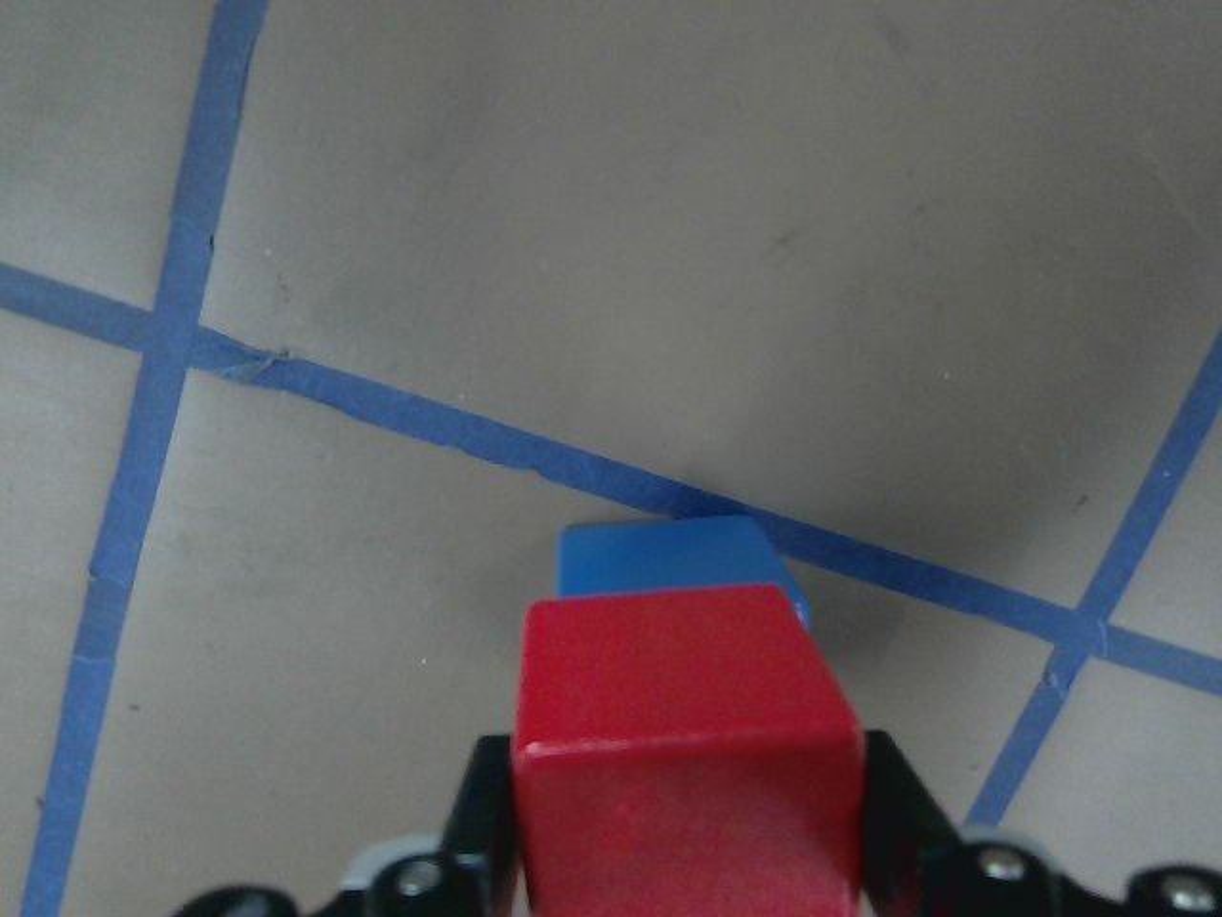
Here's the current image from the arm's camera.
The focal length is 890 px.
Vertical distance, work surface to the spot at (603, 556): 21 mm
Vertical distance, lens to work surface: 205 mm
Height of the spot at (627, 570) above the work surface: 29 mm
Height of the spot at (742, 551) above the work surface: 23 mm
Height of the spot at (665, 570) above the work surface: 31 mm
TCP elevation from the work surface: 68 mm
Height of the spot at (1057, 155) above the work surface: 0 mm
